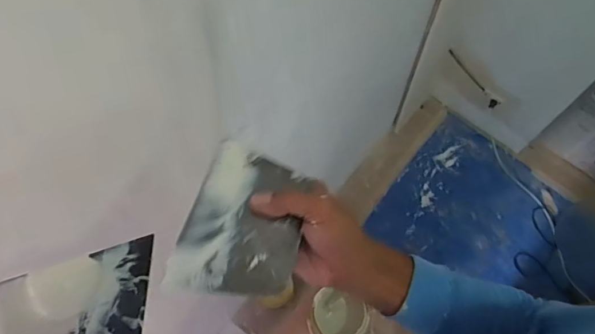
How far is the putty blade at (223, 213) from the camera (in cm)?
39.0
